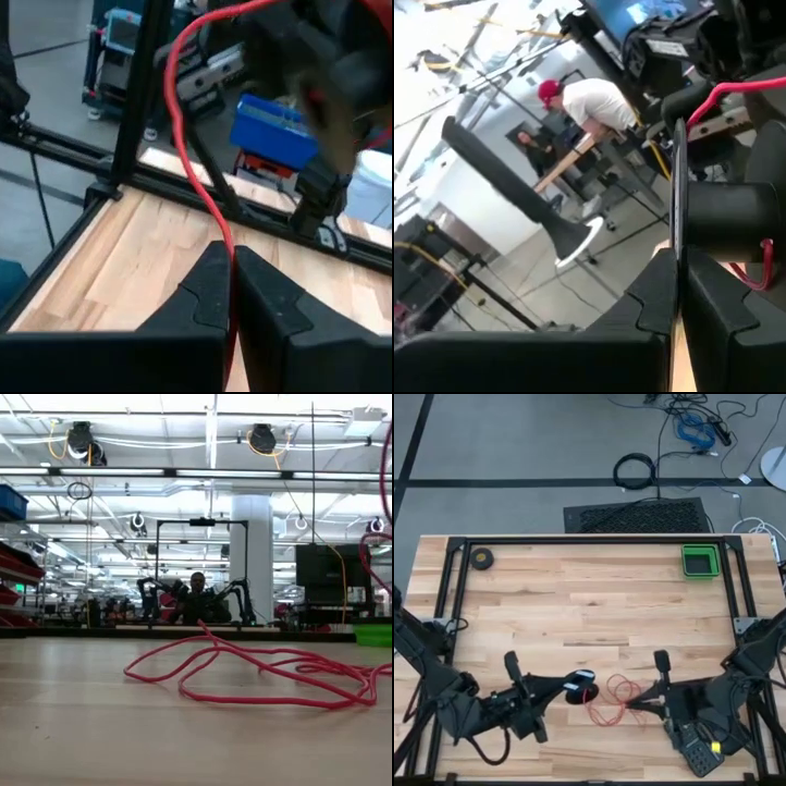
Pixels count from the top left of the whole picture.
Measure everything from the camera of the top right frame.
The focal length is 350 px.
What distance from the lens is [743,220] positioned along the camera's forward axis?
119 mm

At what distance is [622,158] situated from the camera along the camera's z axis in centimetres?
294.0

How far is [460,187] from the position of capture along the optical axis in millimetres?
5168

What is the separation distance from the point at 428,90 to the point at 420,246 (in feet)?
7.573

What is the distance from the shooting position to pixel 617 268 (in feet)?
9.944

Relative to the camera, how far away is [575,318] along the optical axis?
9.649ft

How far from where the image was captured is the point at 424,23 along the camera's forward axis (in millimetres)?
3780

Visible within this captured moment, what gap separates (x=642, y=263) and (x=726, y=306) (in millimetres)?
2744

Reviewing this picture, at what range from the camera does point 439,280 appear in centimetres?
261.1

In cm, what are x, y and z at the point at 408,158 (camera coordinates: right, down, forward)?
(-224.3, -47.0, 486.3)

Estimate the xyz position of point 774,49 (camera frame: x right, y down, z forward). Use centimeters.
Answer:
(12.5, -10.0, 22.3)

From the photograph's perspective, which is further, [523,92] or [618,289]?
[523,92]

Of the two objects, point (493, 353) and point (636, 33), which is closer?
point (493, 353)

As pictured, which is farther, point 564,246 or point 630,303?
point 564,246

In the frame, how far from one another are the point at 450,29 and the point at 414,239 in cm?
258.5

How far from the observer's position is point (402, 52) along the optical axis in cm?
382.1

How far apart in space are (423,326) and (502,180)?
128.4cm

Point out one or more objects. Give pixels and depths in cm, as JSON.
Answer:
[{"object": "reel", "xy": [734, 212], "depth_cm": 11.9}]
